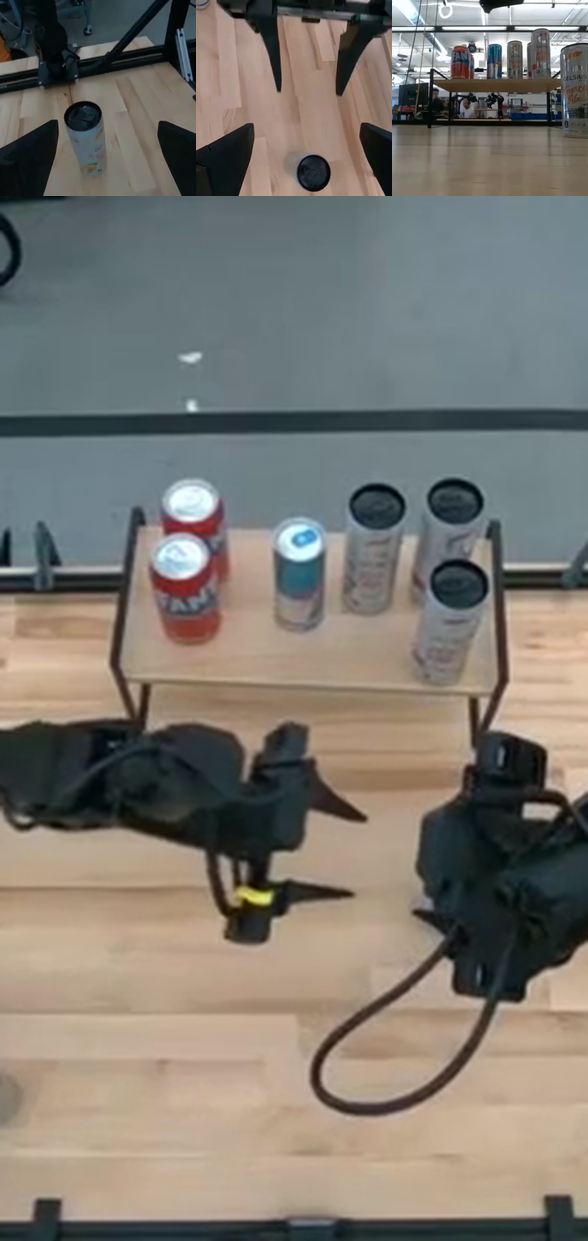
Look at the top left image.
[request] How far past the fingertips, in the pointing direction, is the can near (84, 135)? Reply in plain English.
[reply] About 11.1 cm along the axis.
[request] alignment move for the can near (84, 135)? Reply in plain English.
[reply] Shift it 2.7 cm left and 7.2 cm down.
